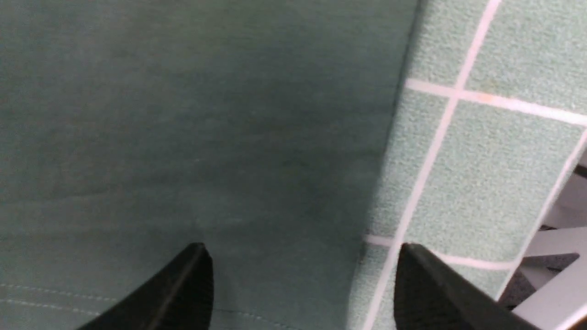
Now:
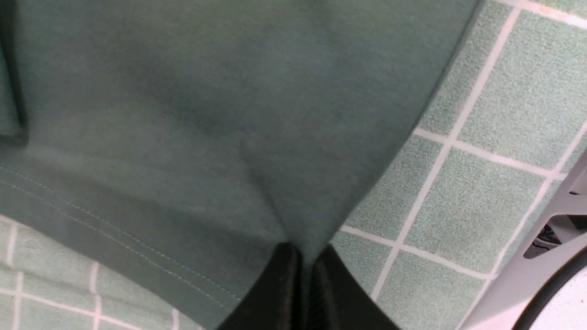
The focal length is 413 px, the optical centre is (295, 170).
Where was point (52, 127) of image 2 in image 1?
out of view
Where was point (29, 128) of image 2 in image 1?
out of view
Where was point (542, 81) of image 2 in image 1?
[490, 175]
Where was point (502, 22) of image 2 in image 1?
[435, 118]
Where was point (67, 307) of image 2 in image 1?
out of view
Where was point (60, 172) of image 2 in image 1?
out of view
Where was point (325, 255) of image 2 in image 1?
on the gripper
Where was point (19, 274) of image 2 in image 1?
out of view
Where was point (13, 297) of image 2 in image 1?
out of view
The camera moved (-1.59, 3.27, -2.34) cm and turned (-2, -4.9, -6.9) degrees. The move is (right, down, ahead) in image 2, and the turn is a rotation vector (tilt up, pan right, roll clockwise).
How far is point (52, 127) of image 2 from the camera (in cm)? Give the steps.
Same point in image 1: out of view, so can't triangulate
Depth by eye ≈ 16.2 cm
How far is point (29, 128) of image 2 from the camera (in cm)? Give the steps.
Same point in image 1: out of view, so can't triangulate
Depth by eye ≈ 16.4 cm
